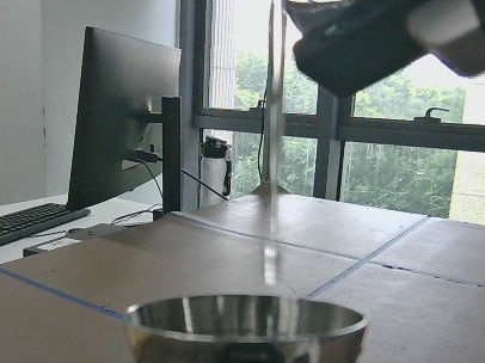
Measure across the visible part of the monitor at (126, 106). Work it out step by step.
Actual span ≈ 31.3 cm
Endpoints: (117, 195), (134, 38)
Span in pixels = √((134 − 117)² + (195 − 38)²) = 158 px
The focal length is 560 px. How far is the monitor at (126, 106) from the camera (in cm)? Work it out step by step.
Distance from the camera = focal length × actual span ÷ span in pixels = 560 × 31.3 ÷ 158 = 110.9 cm
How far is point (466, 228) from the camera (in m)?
1.101
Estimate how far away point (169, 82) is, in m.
1.298
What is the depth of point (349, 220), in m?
1.138
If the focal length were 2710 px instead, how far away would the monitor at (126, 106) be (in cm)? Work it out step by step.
Distance from the camera = focal length × actual span ÷ span in pixels = 2710 × 31.3 ÷ 158 = 536.9 cm
